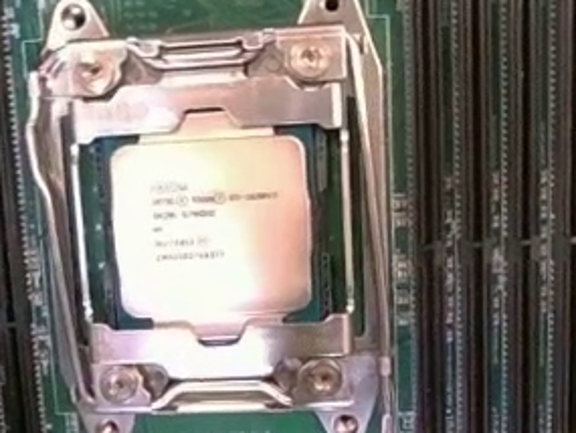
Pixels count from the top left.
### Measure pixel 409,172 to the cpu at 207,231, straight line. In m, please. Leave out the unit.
0.05

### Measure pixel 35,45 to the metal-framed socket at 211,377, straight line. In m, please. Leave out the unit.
0.08

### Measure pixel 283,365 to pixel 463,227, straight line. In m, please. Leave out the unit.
0.05

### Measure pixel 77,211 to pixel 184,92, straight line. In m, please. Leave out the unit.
0.03

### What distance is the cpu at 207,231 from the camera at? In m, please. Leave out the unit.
0.17

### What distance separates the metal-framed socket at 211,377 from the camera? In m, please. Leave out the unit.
0.18

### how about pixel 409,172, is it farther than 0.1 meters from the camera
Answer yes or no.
yes

